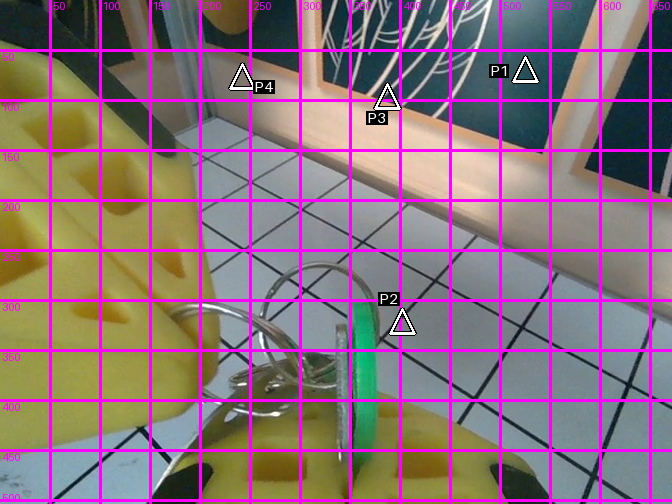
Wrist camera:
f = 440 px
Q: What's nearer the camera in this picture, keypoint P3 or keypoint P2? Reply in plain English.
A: Of the two, keypoint P3 and keypoint P2, the one nearest the camera is keypoint P2.
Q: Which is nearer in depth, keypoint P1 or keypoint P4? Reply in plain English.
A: Between keypoint P4 and keypoint P1, the nearer to the camera turns out to be keypoint P1.
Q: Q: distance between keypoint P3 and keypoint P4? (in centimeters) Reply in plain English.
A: A string stretched from keypoint P3 to keypoint P4 would measure 28.3 centimeters.
